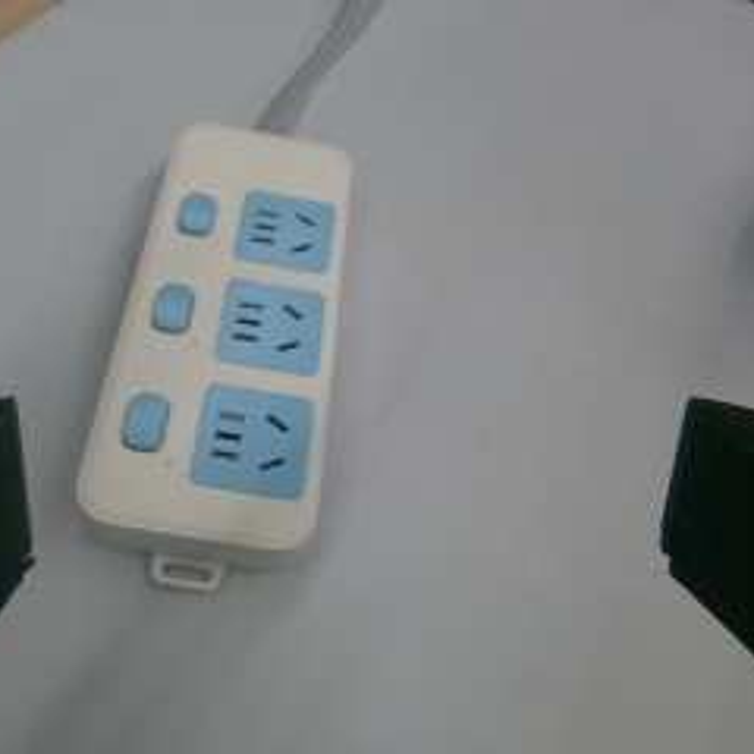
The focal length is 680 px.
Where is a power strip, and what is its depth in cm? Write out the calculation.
Location: (202, 472)
Opposite edges: (118, 343), (328, 378)
Span in the image = sqrt((328 - 118)^2 + (378 - 343)^2) = 213 px
Actual span ≈ 6.8 cm
Distance from the camera = focal length * actual span / span in the image = 680 * 6.8 / 213 = 21.7 cm
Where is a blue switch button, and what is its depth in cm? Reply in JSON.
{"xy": [146, 409], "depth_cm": 20.7}
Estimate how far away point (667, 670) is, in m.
0.222
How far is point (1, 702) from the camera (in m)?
0.192
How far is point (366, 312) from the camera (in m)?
0.273
